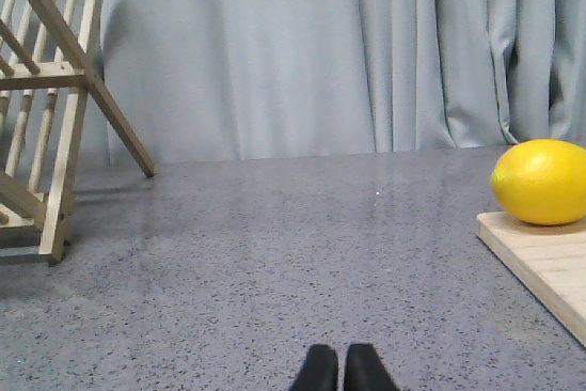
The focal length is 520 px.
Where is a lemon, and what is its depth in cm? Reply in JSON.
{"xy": [549, 182], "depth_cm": 37.1}
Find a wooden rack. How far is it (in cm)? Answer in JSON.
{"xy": [49, 125], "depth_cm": 50.0}
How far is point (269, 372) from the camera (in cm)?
28.1
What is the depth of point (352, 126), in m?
0.754
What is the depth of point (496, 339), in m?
0.300
